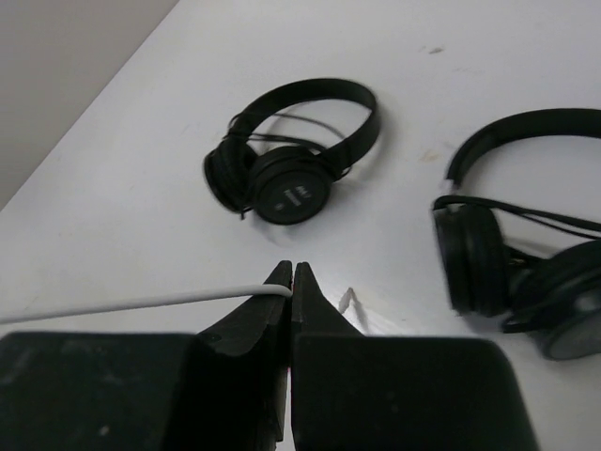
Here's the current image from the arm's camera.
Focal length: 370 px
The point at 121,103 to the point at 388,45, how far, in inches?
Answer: That's roughly 17.9 in.
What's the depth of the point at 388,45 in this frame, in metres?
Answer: That's 0.393 m.
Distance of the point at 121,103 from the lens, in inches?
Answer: It's roughly 24.0 in from the lens.
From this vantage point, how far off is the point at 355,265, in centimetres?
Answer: The depth is 29.2 cm.
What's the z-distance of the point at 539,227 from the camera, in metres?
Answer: It's roughly 0.246 m from the lens.
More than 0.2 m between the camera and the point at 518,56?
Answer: Yes
